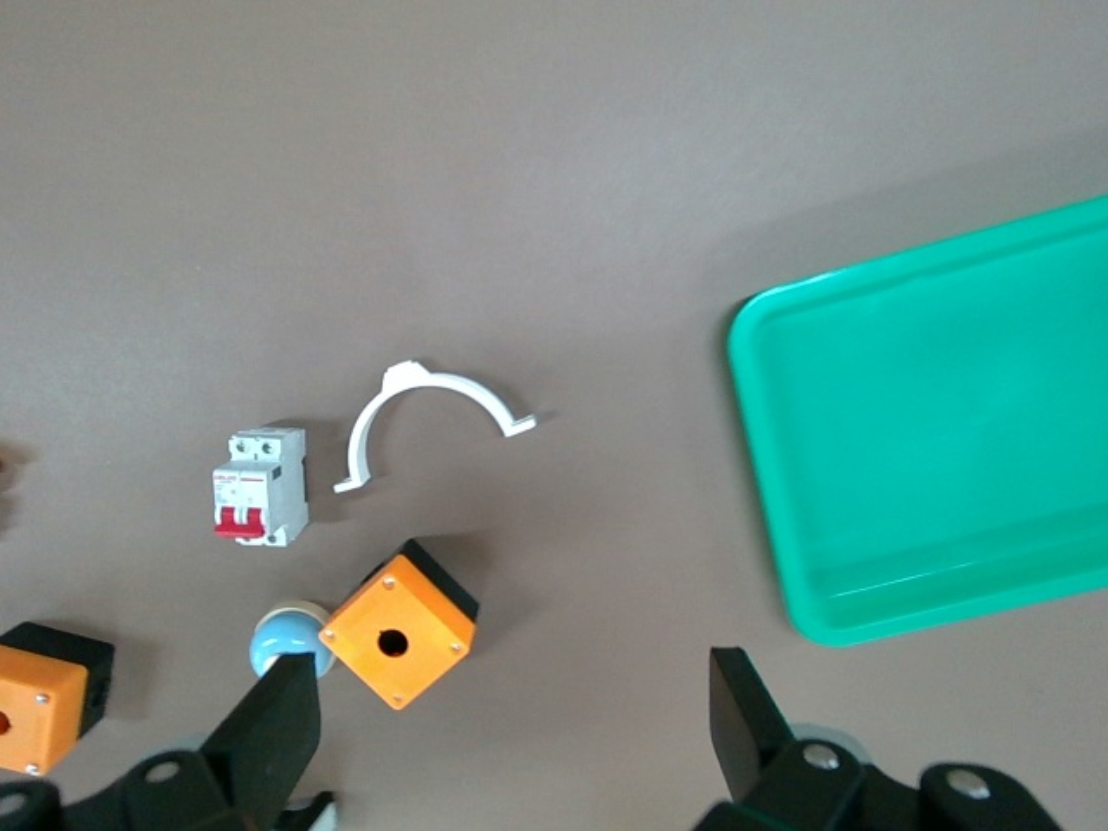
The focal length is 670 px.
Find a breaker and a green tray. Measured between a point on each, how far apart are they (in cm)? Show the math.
Breaker: at (260, 485), depth ≈ 43.1 cm
Green tray: at (921, 388), depth ≈ 46.3 cm
Gap in the image plane ≈ 45.0 cm
Depth gap = 46.3 - 43.1 = 3.2 cm
Distance = √(gap in the image plane² + depth gap²) = √(45.0² + 3.2²) = 45.1 cm
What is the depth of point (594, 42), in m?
0.424
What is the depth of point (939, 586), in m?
0.482
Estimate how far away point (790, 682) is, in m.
0.516
